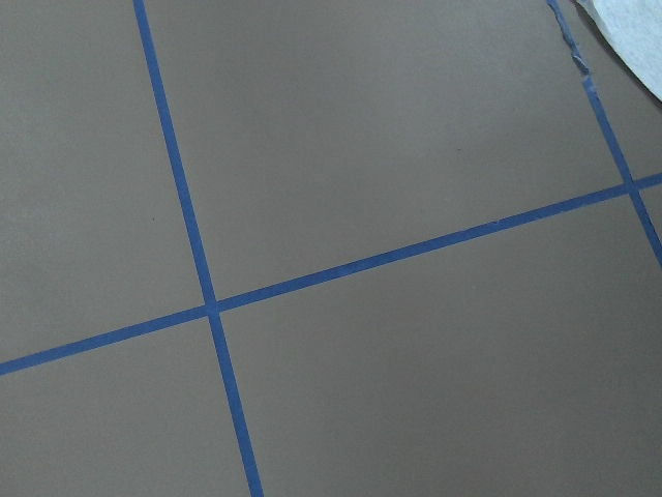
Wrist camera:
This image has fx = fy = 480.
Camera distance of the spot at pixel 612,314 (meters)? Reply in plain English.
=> That's 0.430 metres.
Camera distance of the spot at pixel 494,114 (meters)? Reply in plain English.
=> That's 0.464 metres.
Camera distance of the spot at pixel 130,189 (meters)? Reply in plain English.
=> That's 0.444 metres.
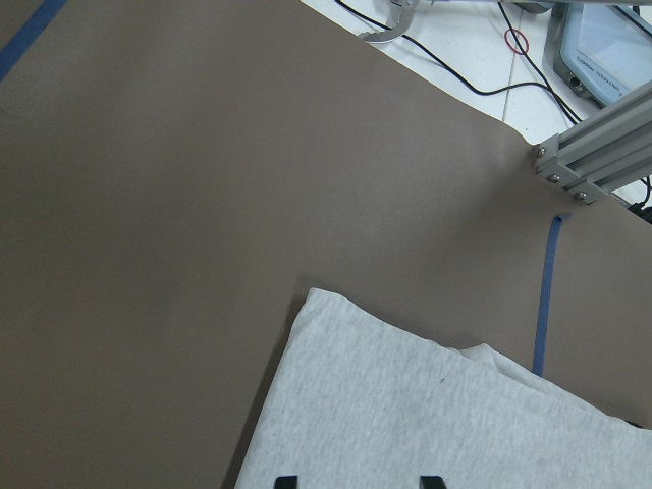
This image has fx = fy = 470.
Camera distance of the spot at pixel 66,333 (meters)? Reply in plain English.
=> That's 0.236 metres.
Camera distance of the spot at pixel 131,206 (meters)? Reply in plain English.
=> That's 0.268 metres.
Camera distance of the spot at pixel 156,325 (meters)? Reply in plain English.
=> That's 0.254 metres.
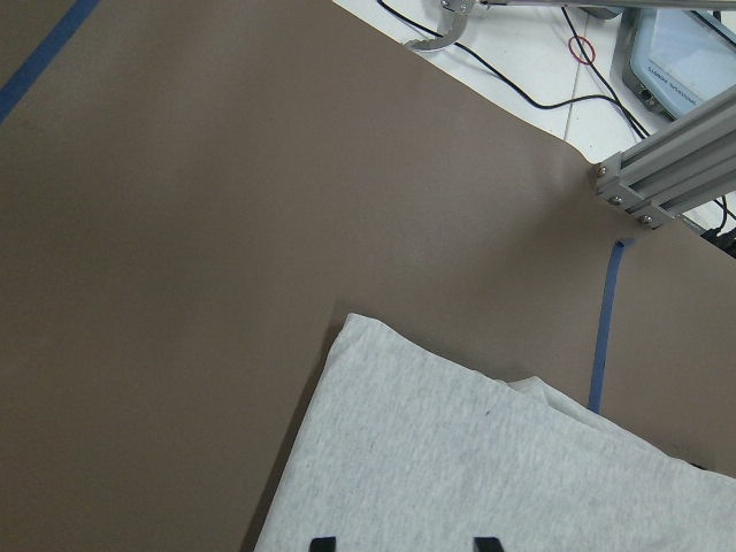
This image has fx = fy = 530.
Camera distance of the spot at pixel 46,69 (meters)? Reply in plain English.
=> That's 0.286 metres.
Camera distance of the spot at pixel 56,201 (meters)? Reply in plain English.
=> That's 0.269 metres.
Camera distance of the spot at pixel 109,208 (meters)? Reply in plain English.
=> That's 0.278 metres.
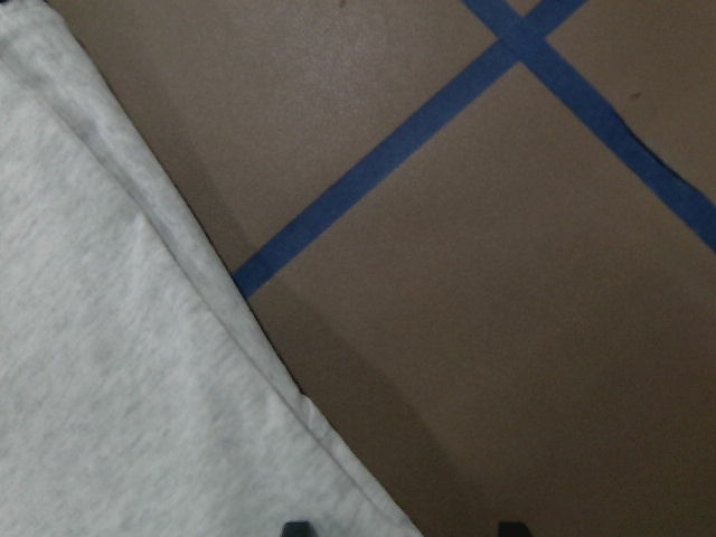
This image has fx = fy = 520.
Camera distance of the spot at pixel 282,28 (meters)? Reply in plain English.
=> That's 0.182 metres.
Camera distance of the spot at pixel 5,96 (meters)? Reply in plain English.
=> That's 0.188 metres.
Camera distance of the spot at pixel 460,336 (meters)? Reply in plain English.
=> That's 0.161 metres.
